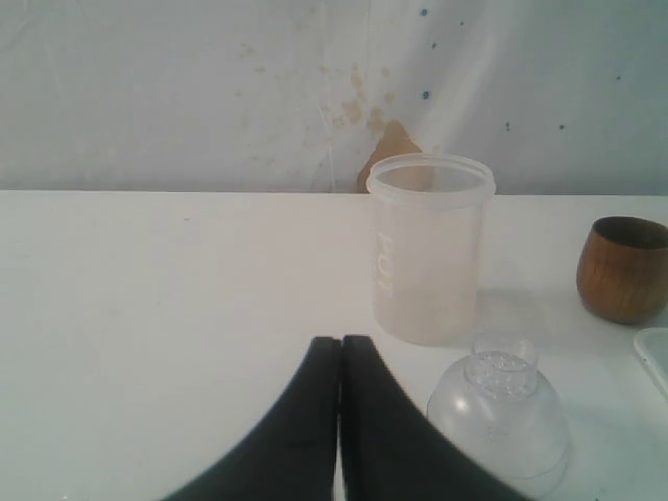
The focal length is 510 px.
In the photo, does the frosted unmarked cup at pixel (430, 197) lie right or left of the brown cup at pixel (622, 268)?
left

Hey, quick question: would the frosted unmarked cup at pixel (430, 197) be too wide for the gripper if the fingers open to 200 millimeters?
no

